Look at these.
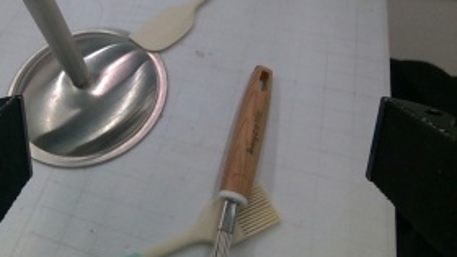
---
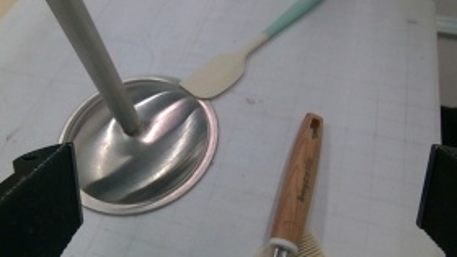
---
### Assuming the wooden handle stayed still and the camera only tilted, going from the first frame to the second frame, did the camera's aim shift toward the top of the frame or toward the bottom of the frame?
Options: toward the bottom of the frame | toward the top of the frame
toward the top of the frame

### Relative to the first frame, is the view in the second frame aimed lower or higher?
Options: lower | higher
higher

